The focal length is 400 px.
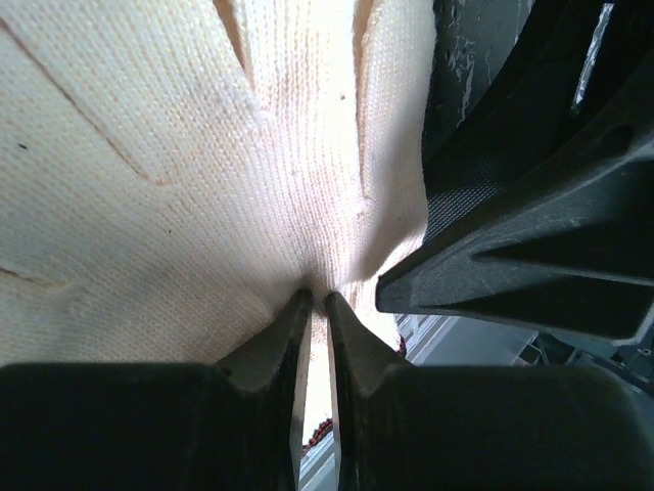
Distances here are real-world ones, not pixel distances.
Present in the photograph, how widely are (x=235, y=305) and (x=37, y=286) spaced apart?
0.053 m

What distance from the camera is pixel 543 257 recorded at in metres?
0.119

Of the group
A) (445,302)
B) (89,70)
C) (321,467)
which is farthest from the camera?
(321,467)

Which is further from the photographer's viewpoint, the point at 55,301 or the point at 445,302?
the point at 445,302

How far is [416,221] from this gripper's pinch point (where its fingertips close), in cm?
4.9

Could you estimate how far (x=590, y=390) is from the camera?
1.28 inches

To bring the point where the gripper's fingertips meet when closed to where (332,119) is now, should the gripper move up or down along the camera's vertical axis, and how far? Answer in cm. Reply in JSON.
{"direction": "up", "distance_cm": 5.5}

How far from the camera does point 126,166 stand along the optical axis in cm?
8.3

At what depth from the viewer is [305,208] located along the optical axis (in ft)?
0.401

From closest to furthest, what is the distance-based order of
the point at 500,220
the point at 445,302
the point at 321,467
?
1. the point at 500,220
2. the point at 445,302
3. the point at 321,467

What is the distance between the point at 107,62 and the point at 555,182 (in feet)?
0.351

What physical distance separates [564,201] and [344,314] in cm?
6.8

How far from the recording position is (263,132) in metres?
0.100

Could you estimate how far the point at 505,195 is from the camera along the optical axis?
0.378 feet

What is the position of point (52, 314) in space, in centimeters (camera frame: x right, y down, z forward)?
(-5.5, 1.3, 8.1)

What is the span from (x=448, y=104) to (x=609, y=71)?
56mm

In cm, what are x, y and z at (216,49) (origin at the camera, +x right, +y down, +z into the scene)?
(-2.2, -4.2, 8.5)

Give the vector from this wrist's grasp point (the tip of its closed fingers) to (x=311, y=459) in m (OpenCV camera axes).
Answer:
(-0.004, 0.110, 0.095)

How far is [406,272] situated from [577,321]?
0.058 metres

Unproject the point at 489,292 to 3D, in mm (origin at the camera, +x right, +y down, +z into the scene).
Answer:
(56, 14, 132)

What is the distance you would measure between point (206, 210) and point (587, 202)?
10.1 centimetres

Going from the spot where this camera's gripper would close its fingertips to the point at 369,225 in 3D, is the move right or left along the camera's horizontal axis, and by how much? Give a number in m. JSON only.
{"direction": "right", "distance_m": 0.019}

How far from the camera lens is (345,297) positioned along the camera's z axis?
15.4cm

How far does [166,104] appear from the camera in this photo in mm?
83

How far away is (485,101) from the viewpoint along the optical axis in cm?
14.6

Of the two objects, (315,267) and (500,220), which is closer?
(500,220)
